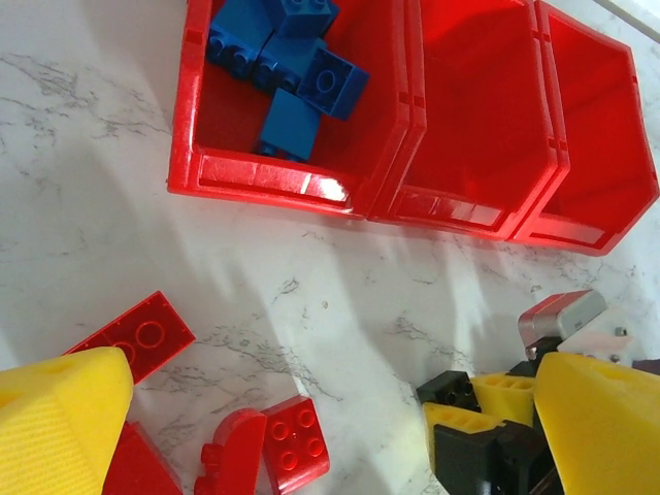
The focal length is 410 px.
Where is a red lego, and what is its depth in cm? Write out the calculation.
Location: (150, 332)
Edges: (114, 321), (149, 373)
Size in pixels = sqrt((149 - 114)^2 + (373 - 321)^2) = 63 px
True size: about 3.1 cm
Distance = focal length * true size / size in pixels = 410 * 3.1 / 63 = 20.2 cm
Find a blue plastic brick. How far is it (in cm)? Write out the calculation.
Location: (290, 131)
Edges: (266, 120), (315, 137)
Size in pixels = sqrt((315 - 266)^2 + (137 - 120)^2) = 52 px
True size: about 3.1 cm
Distance = focal length * true size / size in pixels = 410 * 3.1 / 52 = 24.4 cm
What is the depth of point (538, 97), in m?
0.28
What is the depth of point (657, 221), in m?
0.46
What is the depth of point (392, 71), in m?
0.23
